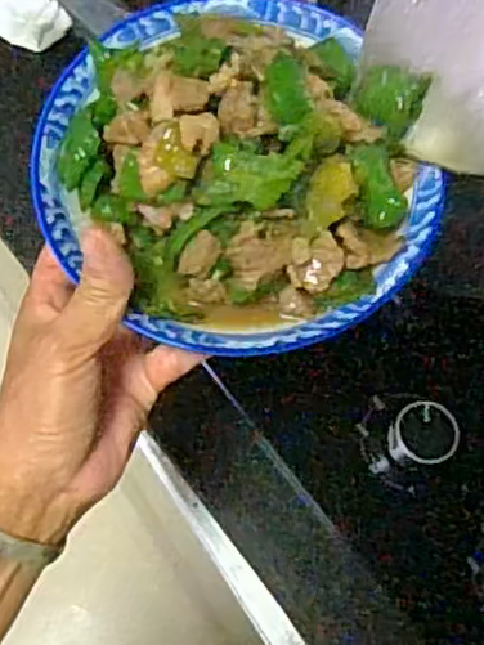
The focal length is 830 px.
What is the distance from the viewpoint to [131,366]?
1.218ft

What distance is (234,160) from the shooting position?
33.8cm

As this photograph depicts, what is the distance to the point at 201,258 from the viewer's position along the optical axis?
339mm

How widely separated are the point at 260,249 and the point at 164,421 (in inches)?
9.67

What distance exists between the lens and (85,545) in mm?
1219

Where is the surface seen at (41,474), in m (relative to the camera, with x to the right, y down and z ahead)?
(-0.079, 0.059, 0.321)

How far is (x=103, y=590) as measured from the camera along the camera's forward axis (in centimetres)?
120.6

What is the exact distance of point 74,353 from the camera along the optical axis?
0.324 meters

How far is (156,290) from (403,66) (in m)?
0.140

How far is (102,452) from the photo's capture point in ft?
1.122

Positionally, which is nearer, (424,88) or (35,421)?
(35,421)

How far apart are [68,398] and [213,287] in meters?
0.075

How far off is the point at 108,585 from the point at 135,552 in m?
0.059

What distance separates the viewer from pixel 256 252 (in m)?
0.340

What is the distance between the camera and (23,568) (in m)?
0.331

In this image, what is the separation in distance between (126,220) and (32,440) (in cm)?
10.2

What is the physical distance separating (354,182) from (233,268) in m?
0.062

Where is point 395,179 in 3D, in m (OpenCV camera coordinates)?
(0.067, -0.063, 0.371)

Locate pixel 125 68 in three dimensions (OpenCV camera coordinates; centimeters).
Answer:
(-5.2, -11.1, 36.3)
